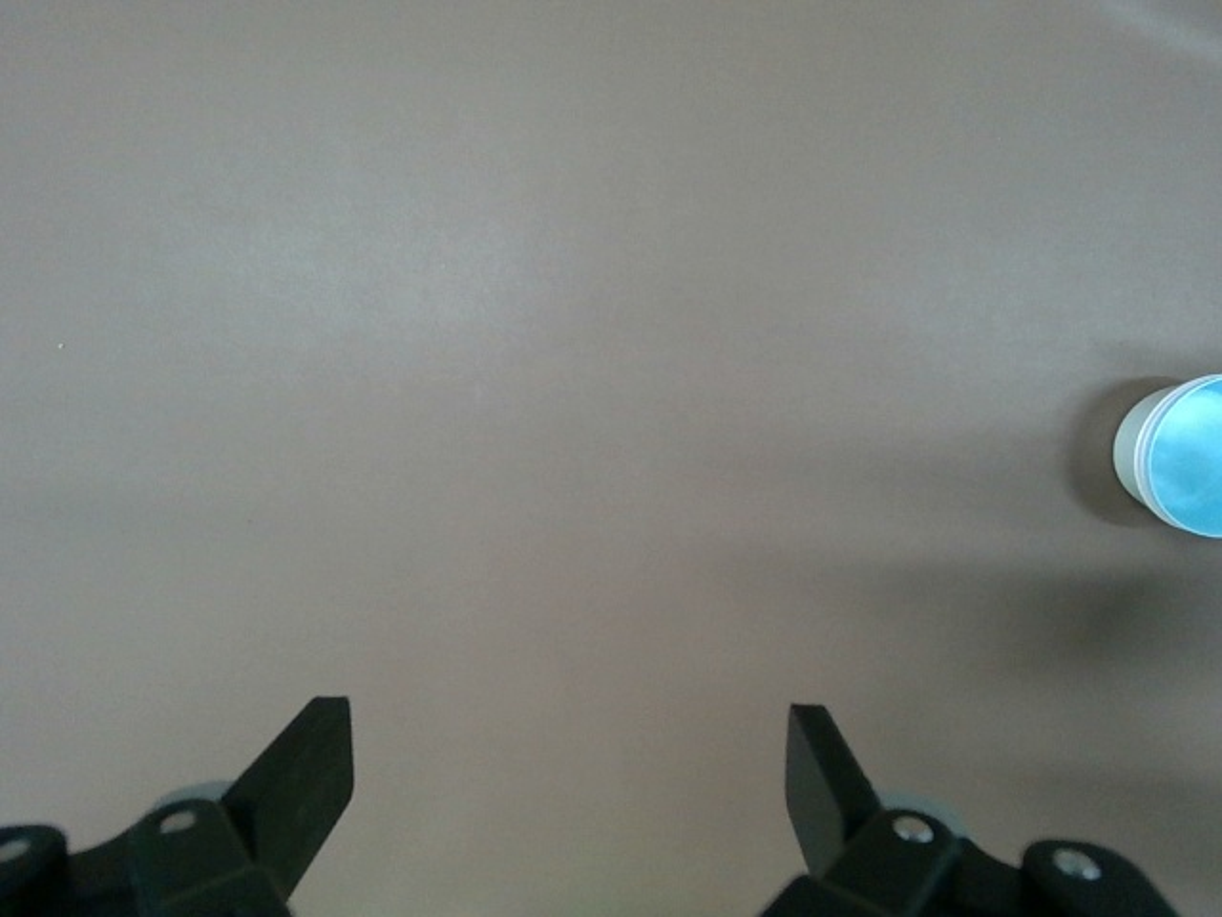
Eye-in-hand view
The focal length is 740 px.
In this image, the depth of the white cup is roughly 54.1 cm.
